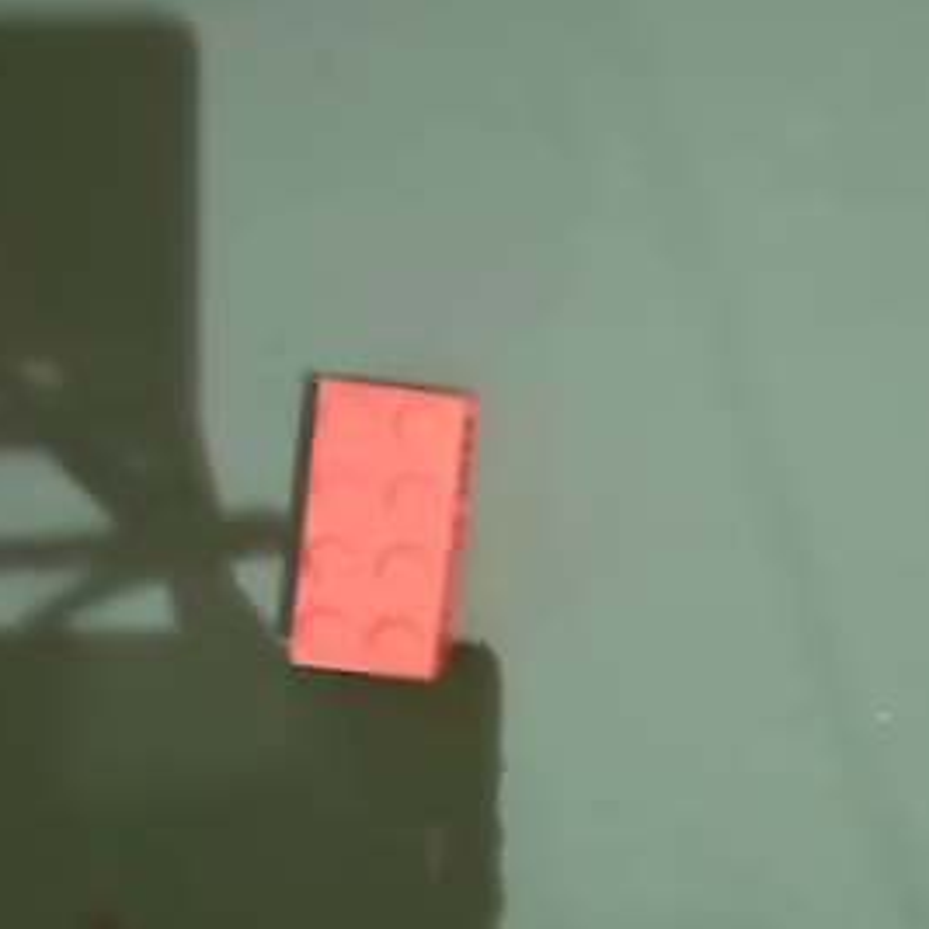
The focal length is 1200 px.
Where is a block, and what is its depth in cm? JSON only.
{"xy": [391, 450], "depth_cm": 14.9}
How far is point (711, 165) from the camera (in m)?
0.152
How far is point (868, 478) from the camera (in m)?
0.148
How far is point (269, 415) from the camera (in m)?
0.158
